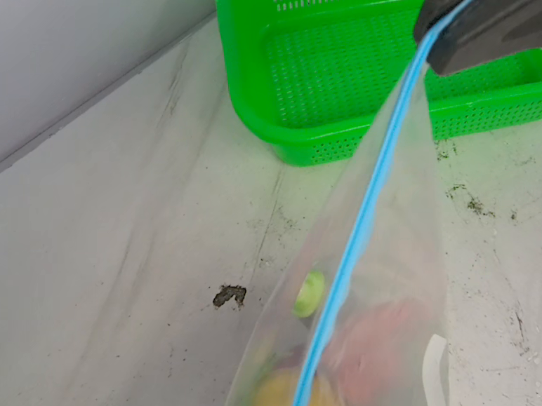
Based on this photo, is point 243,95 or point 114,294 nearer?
point 243,95

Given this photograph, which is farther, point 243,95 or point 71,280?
point 71,280

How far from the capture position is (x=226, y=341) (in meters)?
0.422

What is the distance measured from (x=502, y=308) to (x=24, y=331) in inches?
17.08

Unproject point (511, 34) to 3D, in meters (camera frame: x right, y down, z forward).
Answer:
(0.060, -0.039, 0.117)

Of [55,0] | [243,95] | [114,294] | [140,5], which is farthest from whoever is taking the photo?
[140,5]

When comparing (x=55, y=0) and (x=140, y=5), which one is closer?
(x=55, y=0)

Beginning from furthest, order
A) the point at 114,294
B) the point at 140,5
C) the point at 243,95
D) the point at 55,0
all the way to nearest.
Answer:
the point at 140,5, the point at 55,0, the point at 114,294, the point at 243,95

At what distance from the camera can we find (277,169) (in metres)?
0.499

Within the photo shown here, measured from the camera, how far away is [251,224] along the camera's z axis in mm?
472

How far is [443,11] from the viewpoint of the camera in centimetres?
10.4

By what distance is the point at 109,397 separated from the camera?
40.9cm

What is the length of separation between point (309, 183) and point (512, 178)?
205 mm

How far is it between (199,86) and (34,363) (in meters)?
0.317

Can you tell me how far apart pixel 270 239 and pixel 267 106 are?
5.52 inches

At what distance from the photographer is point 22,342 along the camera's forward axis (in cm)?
43.7

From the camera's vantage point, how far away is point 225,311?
43.4cm

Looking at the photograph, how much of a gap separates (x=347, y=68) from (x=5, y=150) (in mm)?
396

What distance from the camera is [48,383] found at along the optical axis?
0.418 meters

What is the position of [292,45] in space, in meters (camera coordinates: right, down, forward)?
(0.027, -0.175, 0.571)

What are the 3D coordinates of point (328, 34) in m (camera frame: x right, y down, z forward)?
(0.071, -0.188, 0.573)

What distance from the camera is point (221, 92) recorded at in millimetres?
551

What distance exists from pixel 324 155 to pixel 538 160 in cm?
22.3
